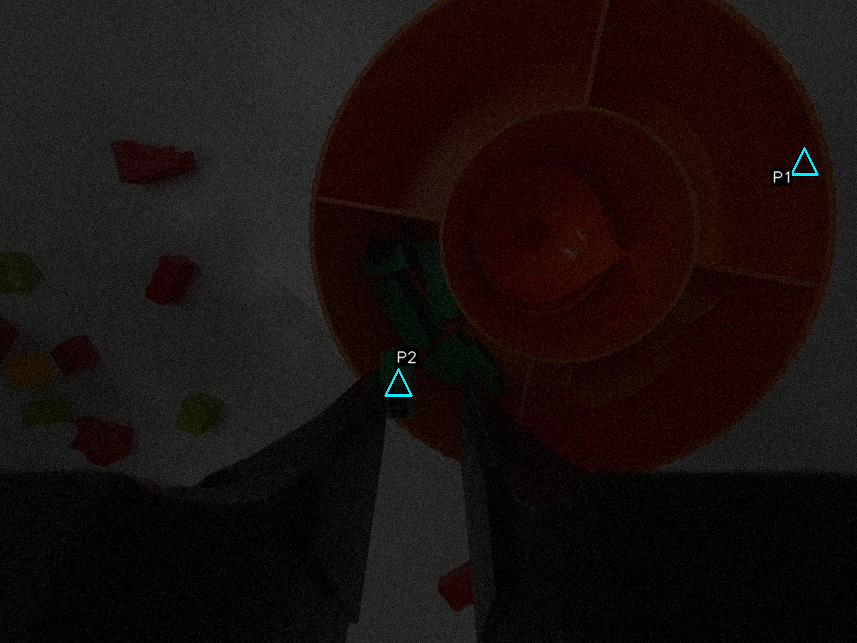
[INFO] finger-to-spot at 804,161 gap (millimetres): 124
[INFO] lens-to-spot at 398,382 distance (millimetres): 138
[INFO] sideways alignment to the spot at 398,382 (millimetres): left by 5
